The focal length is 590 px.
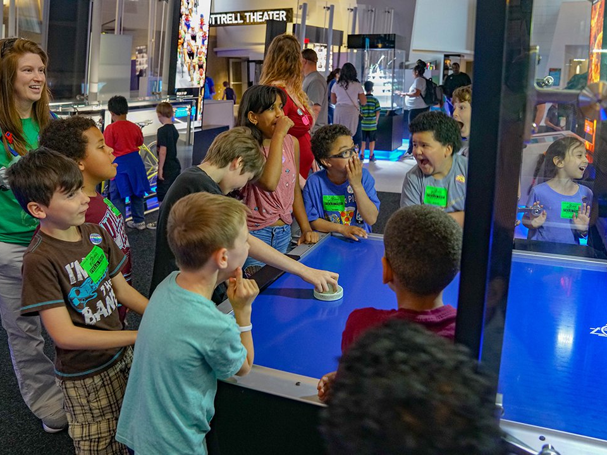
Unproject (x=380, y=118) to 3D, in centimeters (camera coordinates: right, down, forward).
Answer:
(126, -179, 967)

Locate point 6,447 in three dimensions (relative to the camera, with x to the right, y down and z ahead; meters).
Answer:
(-1.05, 0.78, 2.14)

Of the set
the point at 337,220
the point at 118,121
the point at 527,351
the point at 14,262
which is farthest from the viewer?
the point at 118,121

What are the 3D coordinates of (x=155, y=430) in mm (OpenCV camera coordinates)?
(-308, 423, 1243)

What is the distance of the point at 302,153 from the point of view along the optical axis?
306 cm

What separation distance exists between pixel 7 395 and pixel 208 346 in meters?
1.74

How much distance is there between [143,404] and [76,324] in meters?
0.45

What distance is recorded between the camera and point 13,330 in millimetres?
2072

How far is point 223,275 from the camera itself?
1.32 meters

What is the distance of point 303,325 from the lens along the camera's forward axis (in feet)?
5.01

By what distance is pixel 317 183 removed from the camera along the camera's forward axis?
8.03ft

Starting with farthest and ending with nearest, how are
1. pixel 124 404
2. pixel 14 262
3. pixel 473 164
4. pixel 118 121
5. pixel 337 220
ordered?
pixel 118 121 → pixel 337 220 → pixel 14 262 → pixel 124 404 → pixel 473 164

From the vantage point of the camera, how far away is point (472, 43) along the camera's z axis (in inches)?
29.3

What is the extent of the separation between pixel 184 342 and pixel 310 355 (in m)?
0.31

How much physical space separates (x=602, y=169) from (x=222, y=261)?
976 millimetres

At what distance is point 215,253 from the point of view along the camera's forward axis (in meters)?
1.24

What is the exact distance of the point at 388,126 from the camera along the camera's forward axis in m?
9.68

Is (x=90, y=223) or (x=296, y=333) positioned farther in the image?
(x=90, y=223)

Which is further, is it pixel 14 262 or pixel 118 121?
pixel 118 121

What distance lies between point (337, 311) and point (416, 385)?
1.04 m

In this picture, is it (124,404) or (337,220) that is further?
(337,220)

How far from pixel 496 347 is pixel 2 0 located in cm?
452

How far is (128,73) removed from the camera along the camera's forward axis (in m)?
5.98
